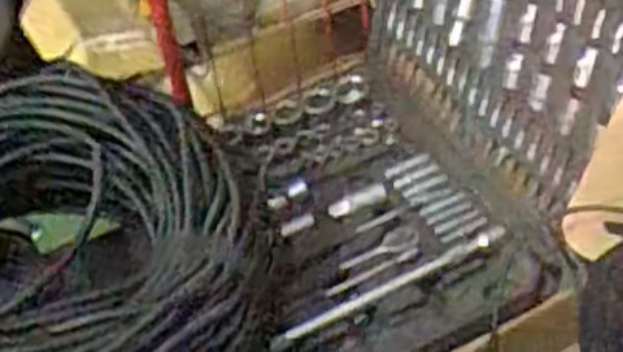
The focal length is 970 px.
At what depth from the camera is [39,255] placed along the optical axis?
3.395 feet

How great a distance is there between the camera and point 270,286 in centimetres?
93.7

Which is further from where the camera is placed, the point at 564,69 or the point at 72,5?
the point at 72,5

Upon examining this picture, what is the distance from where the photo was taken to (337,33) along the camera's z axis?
46.81 inches

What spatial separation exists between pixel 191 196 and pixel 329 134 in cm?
24.2

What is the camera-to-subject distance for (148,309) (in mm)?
789

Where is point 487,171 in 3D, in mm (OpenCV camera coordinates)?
(182, -5, 998)

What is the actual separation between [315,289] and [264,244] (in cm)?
7.3

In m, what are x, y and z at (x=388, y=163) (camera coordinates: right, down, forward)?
(0.083, -0.013, 1.042)

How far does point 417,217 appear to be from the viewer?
3.210 ft

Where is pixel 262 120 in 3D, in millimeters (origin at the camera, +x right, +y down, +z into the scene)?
(-55, -65, 1131)

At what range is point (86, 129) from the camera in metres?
0.932

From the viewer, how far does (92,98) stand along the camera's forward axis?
0.922 meters

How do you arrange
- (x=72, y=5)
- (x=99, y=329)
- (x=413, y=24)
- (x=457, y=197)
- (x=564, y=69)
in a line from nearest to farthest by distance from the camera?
1. (x=99, y=329)
2. (x=564, y=69)
3. (x=457, y=197)
4. (x=413, y=24)
5. (x=72, y=5)

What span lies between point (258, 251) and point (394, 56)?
0.313m

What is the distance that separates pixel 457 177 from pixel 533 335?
23.4 centimetres

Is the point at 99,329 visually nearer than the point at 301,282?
Yes

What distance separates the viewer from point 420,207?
985 mm

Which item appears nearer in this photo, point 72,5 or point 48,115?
point 48,115

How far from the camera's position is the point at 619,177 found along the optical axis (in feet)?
2.707

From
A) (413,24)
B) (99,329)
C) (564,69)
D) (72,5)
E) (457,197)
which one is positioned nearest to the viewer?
(99,329)

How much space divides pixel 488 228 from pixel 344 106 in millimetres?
253

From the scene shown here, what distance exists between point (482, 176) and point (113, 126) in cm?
37.2
